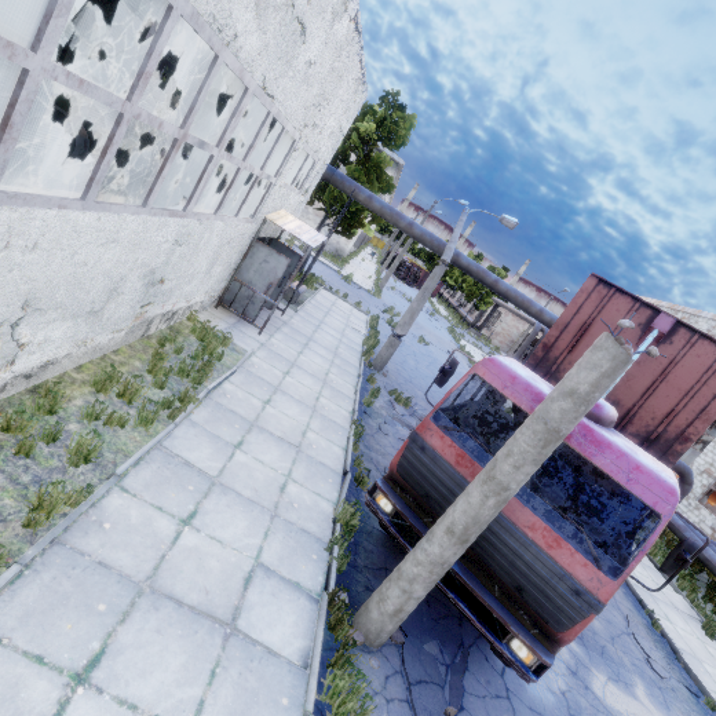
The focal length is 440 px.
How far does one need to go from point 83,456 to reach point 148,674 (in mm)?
2655

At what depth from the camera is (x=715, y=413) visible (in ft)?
24.2

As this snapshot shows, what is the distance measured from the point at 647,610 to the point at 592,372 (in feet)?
35.1

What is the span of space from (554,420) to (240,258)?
394 inches

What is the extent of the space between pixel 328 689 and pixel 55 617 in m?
2.80

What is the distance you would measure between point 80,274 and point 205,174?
2749mm

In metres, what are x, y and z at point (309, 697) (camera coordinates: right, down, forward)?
(-0.48, 3.36, 4.57)

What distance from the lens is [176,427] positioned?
23.3 feet

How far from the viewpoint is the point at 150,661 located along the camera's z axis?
4206 mm

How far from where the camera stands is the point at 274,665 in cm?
481

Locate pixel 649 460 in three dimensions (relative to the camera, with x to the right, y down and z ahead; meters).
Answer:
(3.69, 1.29, 5.54)

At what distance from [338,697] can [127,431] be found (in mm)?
4336

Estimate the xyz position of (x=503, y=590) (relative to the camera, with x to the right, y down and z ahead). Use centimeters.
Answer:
(179, 283, 550)

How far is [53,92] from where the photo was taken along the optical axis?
13.8 m

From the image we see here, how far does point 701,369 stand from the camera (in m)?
7.50

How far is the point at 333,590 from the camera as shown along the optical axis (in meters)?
5.77

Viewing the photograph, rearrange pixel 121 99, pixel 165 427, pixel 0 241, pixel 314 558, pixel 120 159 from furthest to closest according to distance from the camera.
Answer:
pixel 120 159, pixel 165 427, pixel 314 558, pixel 121 99, pixel 0 241

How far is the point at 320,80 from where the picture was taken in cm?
953

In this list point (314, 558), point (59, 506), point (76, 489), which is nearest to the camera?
point (59, 506)

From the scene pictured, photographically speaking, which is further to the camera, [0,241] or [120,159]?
[120,159]

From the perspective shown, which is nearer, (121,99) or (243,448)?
(121,99)

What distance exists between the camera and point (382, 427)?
11.9 meters

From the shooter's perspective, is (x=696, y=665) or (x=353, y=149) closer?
(x=696, y=665)
